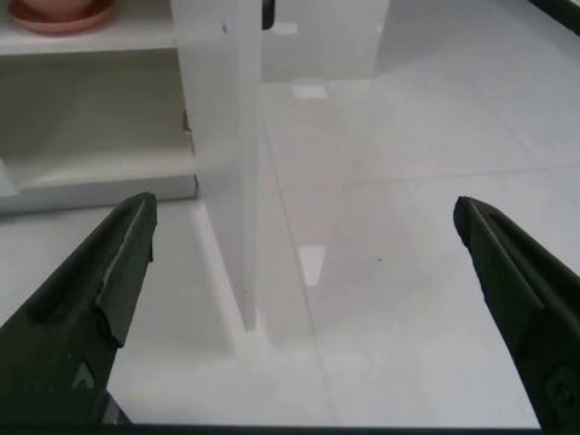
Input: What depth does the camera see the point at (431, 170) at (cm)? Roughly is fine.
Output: That's 113 cm.
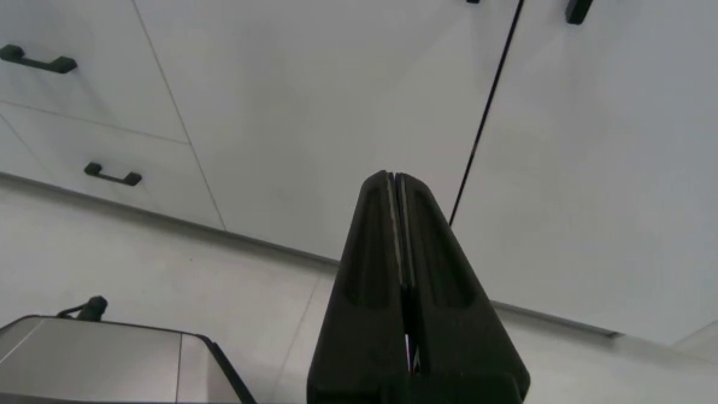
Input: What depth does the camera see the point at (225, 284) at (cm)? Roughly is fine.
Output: That's 79 cm.
